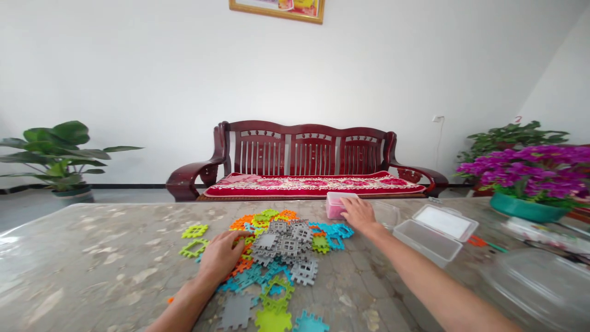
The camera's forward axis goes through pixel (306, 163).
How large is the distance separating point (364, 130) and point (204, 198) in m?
1.542

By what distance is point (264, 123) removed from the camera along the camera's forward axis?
132.6cm

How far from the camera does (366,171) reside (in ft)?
5.048

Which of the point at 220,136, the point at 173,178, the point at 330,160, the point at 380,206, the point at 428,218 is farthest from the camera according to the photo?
the point at 330,160

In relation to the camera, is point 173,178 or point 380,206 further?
point 173,178

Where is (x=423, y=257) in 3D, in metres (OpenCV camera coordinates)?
(0.218, 0.231, 0.270)

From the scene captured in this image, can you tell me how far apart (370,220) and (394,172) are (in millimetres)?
1305

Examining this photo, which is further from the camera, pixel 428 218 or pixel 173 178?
pixel 173 178

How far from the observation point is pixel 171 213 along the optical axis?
520 mm

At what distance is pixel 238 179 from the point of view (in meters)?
1.192

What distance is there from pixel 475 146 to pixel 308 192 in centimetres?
218.5

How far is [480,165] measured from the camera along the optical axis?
632 mm

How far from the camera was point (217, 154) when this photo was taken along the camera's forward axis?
1253 millimetres

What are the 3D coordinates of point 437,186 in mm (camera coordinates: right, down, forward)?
(968, 222, 1068)

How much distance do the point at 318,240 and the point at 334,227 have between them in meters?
0.086

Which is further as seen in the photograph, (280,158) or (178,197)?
(280,158)

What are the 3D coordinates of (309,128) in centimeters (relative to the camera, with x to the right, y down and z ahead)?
(2.6, -44.5, 136.3)

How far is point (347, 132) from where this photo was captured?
4.723 ft

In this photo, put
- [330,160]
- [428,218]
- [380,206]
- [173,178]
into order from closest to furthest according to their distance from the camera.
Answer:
[428,218] → [380,206] → [173,178] → [330,160]

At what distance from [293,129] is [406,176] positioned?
1193 millimetres

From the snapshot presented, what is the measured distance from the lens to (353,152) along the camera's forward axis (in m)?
1.501

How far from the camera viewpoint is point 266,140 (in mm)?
1353

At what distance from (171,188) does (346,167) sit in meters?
1.352
